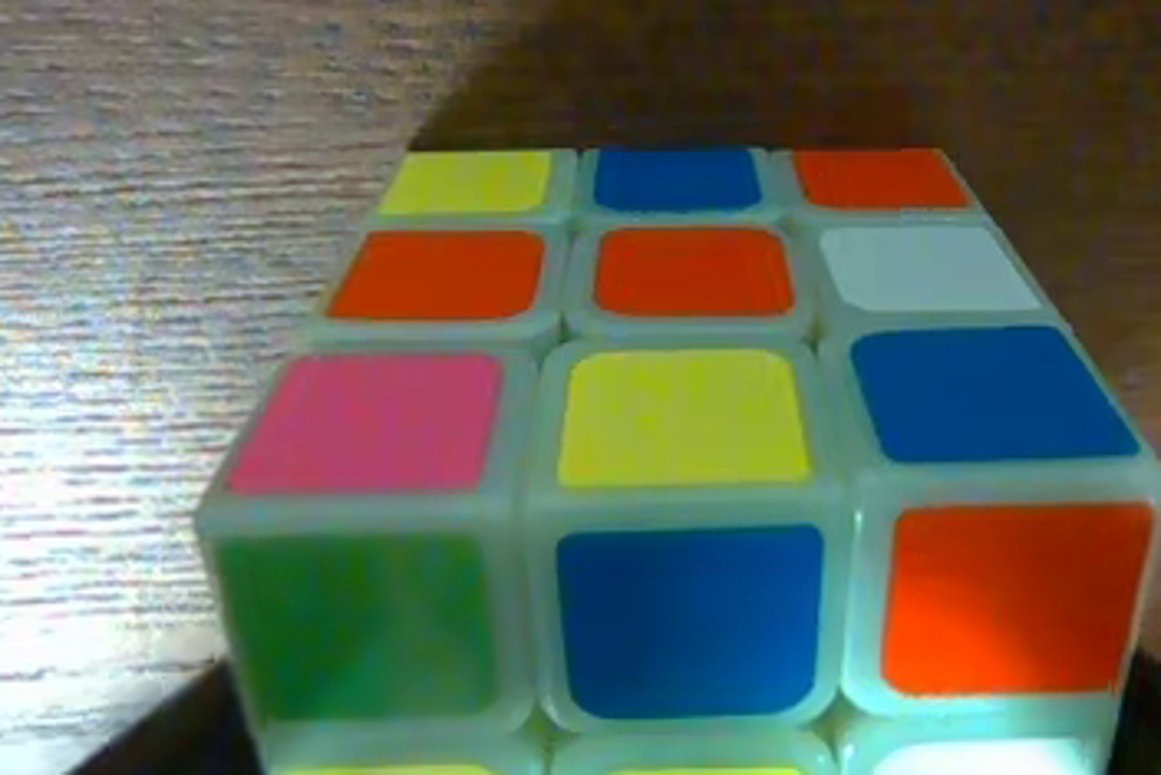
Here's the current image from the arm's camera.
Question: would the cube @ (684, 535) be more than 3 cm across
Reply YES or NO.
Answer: NO

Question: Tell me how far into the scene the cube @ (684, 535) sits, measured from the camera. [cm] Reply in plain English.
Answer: 5.9 cm from the camera.

